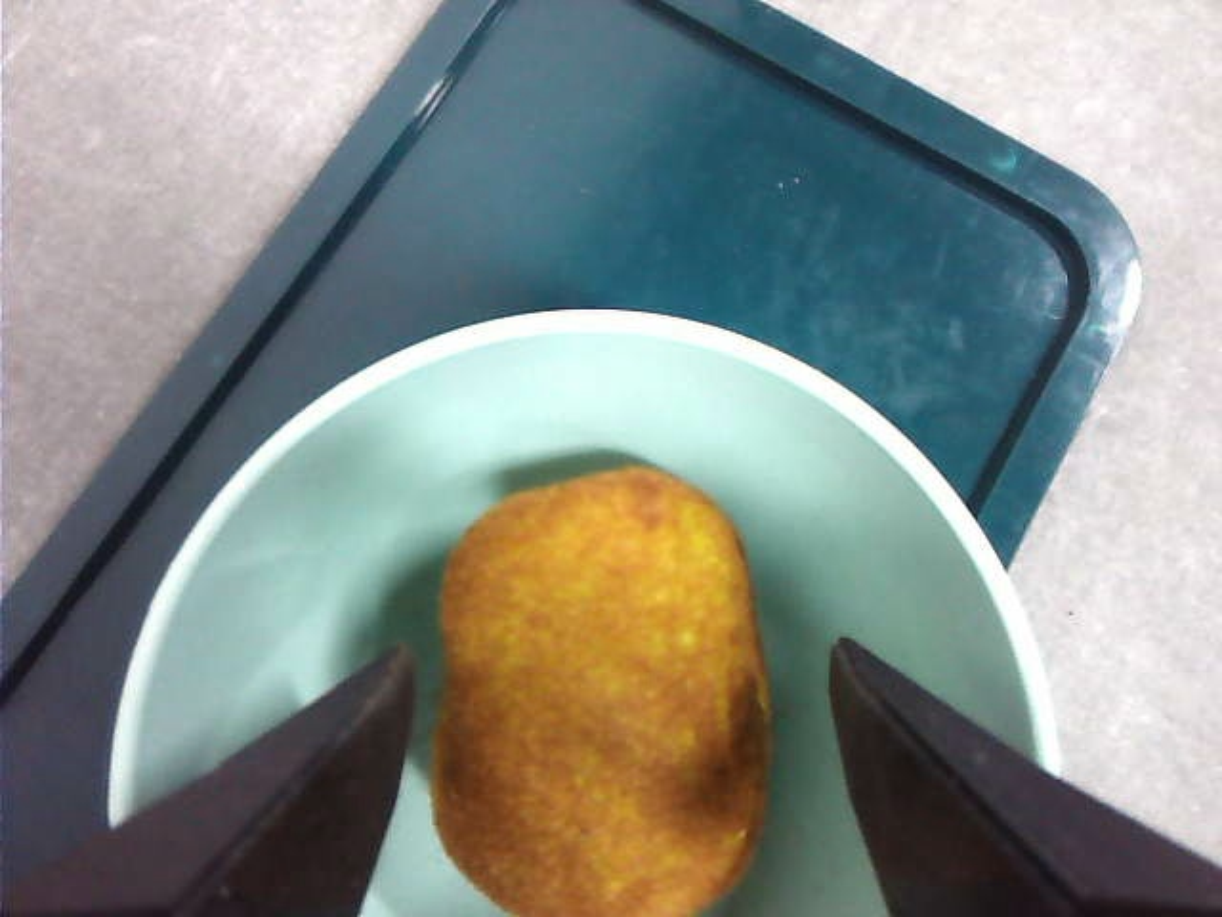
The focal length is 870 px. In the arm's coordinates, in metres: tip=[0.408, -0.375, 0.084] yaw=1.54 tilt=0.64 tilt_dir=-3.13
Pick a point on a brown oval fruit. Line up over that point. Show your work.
Brown oval fruit: pixel (602, 698)
Spot straight below the gripper: (633, 669)
Offset right in the picture ≈ -0.005 m
Offset up in the picture ≈ -0.004 m
Picture right, in the arm's axes = (cos(yaw), sin(yaw)) = (cos(1.54), sin(1.54)) = (0.031, 1.000)
Picture up, in the arm's axes = (-sin(yaw), cos(yaw)) = (-1.000, 0.031)
Move = offset right × picture right + offset up × picture up = -0.005 × (0.031, 1.000) + (-0.004) × (-1.000, 0.031) = (0.004, -0.005) m
Target = tip + move = (0.408, -0.375) + (0.004, -0.005) = (0.412, -0.380) m
Length of the move = √(0.004² + (-0.005)²) = 0.006 m
Already lined up (within 0.02 m)? 0.006 < 0.02, so yes
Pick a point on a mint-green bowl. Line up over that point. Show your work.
Mint-green bowl: pixel (860, 518)
Spot straight below the gripper: (633, 669)
Offset right in the picture ≈ 0.035 m
Offset up in the picture ≈ 0.023 m
Picture right, in the arm's axes = (cos(yaw), sin(yaw)) = (cos(1.54), sin(1.54)) = (0.031, 1.000)
Picture up, in the arm's axes = (-sin(yaw), cos(yaw)) = (-1.000, 0.031)
Move = offset right × picture right + offset up × picture up = 0.035 × (0.031, 1.000) + 0.023 × (-1.000, 0.031) = (-0.022, 0.036) m
Target = tip + move = (0.408, -0.375) + (-0.022, 0.036) = (0.386, -0.339) m
Length of the move = √((-0.022)² + 0.036²) = 0.042 m
Already lined up (within 0.02 m)? 0.042 ≥ 0.02, so no
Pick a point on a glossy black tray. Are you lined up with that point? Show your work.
Glossy black tray: pixel (764, 191)
Spot straight below the gripper: (633, 669)
Offset right in the picture ≈ 0.029 m
Offset up in the picture ≈ 0.105 m
Picture right, in the arm's axes = (cos(yaw), sin(yaw)) = (cos(1.54), sin(1.54)) = (0.031, 1.000)
Picture up, in the arm's axes = (-sin(yaw), cos(yaw)) = (-1.000, 0.031)
Move = offset right × picture right + offset up × picture up = 0.029 × (0.031, 1.000) + 0.105 × (-1.000, 0.031) = (-0.104, 0.032) m
Target = tip + move = (0.408, -0.375) + (-0.104, 0.032) = (0.304, -0.343) m
Length of the move = √((-0.104)² + 0.032²) = 0.109 m
Lined up (within 0.02 m)? 0.109 ≥ 0.02, so no
